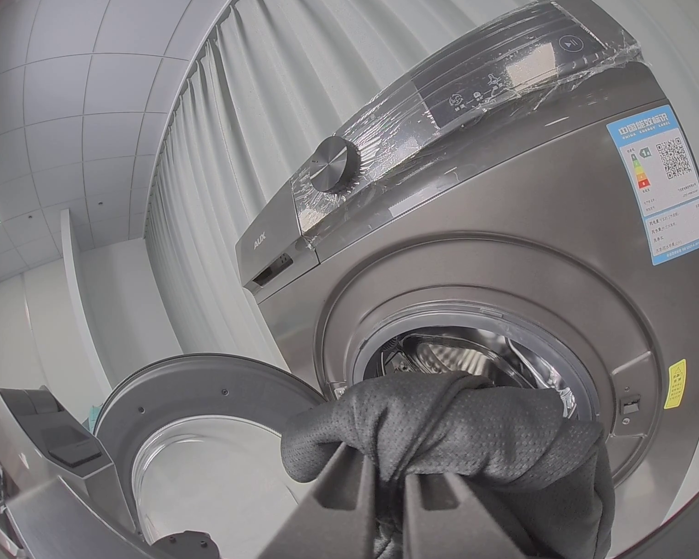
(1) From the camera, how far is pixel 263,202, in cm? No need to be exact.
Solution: approximately 115cm
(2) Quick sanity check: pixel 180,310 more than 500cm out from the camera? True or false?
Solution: false
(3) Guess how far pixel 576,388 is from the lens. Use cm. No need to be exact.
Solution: approximately 14cm
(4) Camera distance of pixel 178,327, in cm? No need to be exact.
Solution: approximately 298cm
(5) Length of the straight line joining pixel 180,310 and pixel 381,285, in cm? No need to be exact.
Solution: approximately 323cm
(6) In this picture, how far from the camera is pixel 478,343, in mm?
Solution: approximately 470mm
